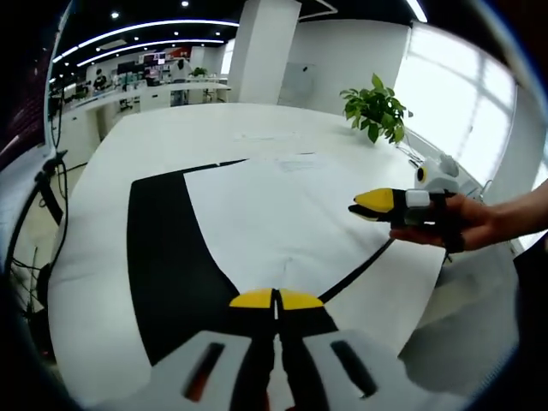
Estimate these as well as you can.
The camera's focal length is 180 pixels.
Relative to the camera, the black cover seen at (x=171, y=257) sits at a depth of 18.3cm.
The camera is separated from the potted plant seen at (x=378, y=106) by 69.6cm.
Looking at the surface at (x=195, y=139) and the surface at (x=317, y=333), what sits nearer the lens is the surface at (x=317, y=333).
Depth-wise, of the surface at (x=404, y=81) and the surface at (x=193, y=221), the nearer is the surface at (x=193, y=221).
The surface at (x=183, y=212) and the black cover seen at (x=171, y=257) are 7.7cm apart.
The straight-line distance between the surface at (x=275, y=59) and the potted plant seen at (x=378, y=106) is 243.0cm.
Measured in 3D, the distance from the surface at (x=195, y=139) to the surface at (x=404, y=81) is 266.1cm.
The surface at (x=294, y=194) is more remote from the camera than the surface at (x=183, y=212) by 7.3cm.
